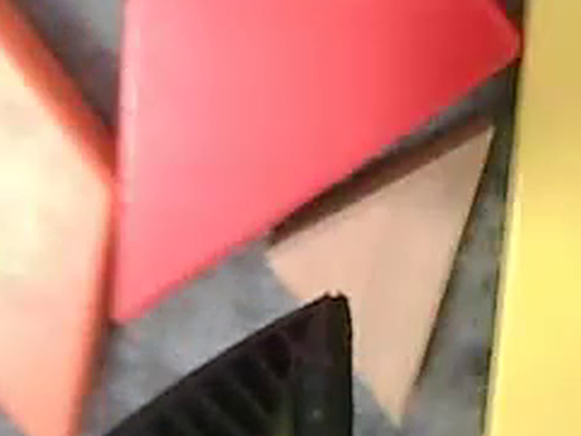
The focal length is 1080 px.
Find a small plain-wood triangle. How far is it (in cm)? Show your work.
Position in the image: (389, 249)
Edges: (300, 225), (452, 274)
Size in the image = sqrt((452 - 300)^2 + (274 - 225)^2) = 160 px
Physical size ≈ 2.2 cm
Distance = focal length * physical size / size in the image = 1080 * 2.2 / 160 = 14.8 cm
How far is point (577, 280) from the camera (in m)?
0.141
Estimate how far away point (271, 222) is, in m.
0.142
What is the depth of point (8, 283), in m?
0.146
